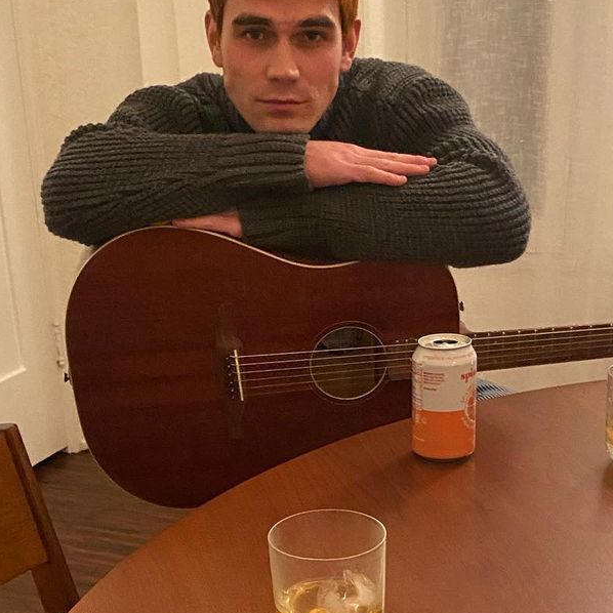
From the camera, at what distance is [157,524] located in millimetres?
2360

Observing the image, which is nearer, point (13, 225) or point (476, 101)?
point (476, 101)

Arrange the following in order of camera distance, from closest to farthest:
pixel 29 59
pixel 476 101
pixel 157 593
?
pixel 157 593, pixel 476 101, pixel 29 59

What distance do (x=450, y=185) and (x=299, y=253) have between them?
25 cm

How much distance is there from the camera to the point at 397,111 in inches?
61.1

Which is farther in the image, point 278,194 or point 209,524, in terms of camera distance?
point 278,194

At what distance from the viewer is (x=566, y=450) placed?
3.25 ft

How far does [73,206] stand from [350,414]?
528mm

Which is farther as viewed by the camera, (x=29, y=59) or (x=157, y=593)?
(x=29, y=59)

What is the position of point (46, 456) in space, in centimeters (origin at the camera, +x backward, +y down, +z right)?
(-282, 47, -80)

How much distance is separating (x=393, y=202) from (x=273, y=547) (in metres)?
0.77

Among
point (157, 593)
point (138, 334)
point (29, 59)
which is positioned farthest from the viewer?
point (29, 59)

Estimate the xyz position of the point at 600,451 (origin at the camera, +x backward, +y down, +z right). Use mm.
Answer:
(-986, 159, 322)

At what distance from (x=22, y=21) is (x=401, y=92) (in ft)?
5.05

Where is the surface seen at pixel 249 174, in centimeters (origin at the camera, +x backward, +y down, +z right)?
(-136, -19, -8)

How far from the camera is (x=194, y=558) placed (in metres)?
0.79

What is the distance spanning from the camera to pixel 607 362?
2.15 m

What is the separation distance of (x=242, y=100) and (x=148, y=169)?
23 cm

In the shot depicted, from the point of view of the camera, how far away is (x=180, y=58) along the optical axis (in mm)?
2453

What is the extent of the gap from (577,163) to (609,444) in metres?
1.31

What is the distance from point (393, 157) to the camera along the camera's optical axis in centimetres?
142

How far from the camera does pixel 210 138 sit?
142cm

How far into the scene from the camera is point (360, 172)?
136 cm
